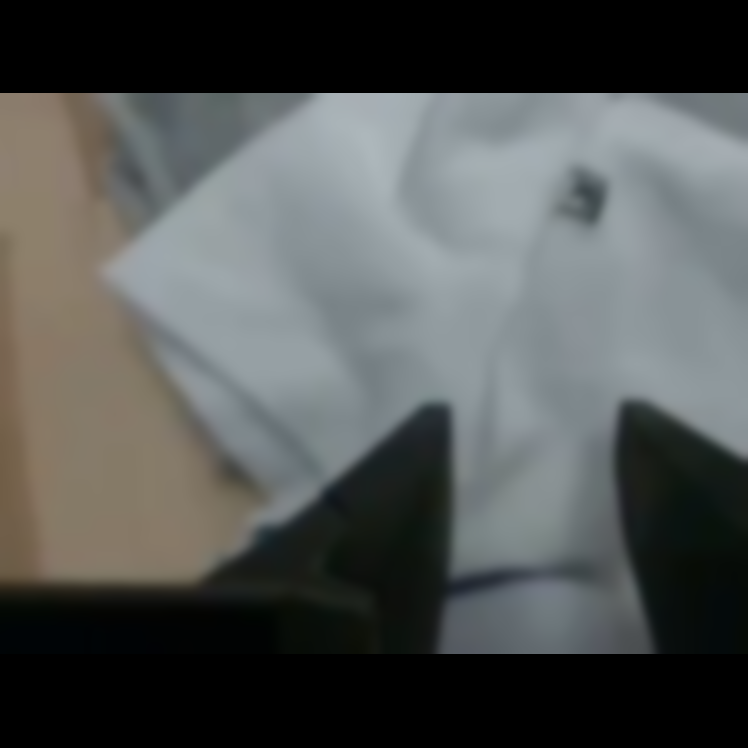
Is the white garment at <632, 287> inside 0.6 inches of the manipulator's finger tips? no
